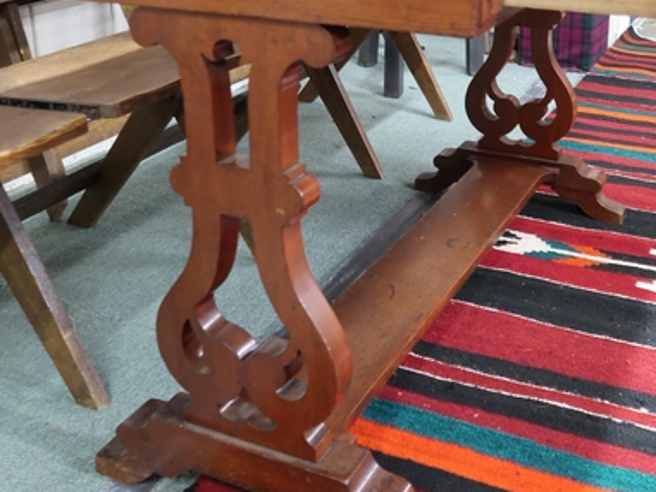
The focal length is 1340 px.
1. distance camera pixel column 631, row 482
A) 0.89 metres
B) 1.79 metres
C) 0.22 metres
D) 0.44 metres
B
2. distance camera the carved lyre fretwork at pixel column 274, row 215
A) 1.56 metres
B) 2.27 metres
A
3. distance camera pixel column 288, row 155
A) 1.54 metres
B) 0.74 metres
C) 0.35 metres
A
